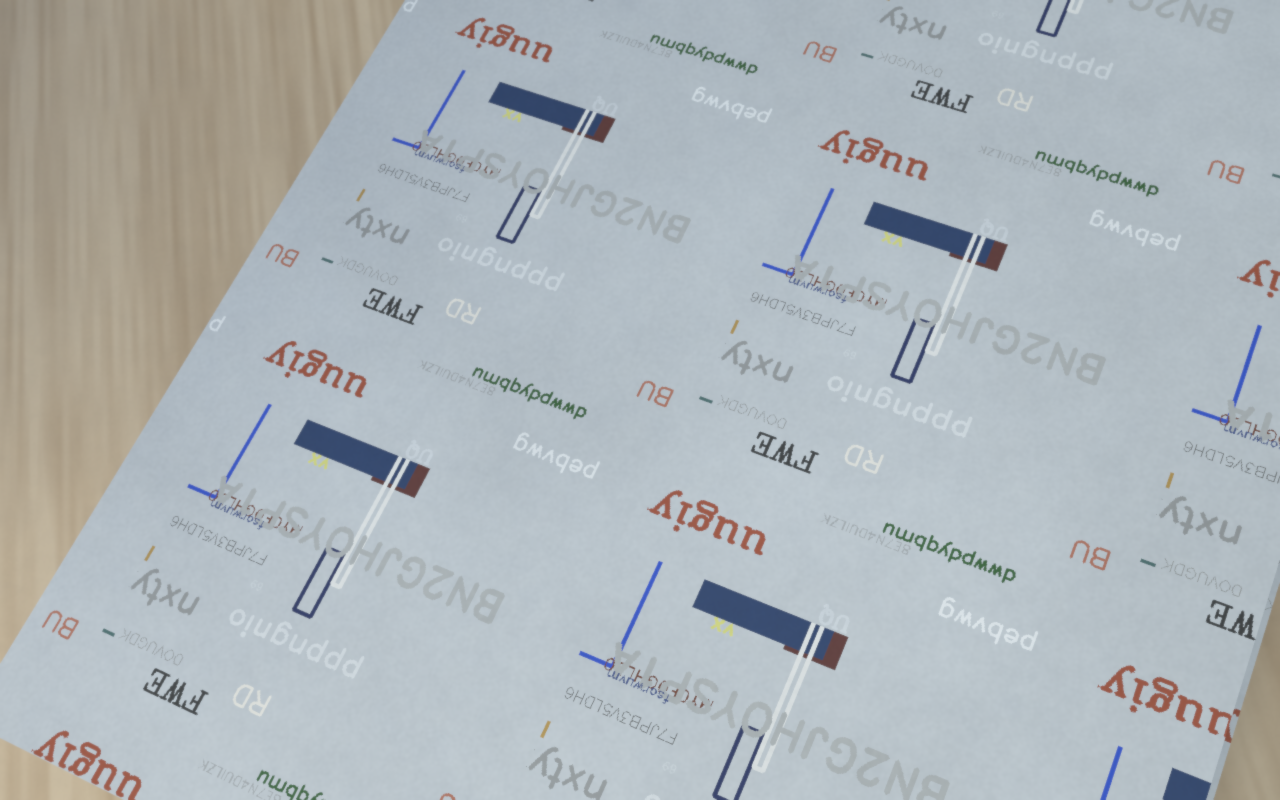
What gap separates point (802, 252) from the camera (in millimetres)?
235

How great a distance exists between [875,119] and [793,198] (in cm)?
2.0

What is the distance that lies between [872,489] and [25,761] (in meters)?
0.145

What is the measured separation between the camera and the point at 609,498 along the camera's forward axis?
0.222 metres

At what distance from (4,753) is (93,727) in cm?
4.1

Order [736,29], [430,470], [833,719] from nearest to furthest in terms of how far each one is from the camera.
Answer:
[833,719]
[430,470]
[736,29]

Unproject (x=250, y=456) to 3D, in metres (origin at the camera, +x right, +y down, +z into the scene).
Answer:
(-0.060, 0.009, 0.231)

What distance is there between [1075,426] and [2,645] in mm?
179

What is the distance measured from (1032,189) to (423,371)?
0.099 m

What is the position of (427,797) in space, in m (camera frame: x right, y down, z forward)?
(-0.029, 0.055, 0.206)

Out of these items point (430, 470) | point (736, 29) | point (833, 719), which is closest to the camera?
point (833, 719)

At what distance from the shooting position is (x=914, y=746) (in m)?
0.202

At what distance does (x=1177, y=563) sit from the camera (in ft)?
0.683

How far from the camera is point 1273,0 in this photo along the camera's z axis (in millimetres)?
244

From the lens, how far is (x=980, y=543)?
0.213 metres

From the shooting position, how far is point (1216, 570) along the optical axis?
0.207 meters

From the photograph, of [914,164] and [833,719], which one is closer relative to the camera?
[833,719]

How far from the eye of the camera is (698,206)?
0.788ft

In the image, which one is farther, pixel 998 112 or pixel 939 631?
pixel 998 112

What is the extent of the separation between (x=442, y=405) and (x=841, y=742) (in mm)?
79

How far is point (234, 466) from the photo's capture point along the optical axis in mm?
230

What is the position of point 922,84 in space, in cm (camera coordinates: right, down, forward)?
(4.6, -5.2, 24.5)
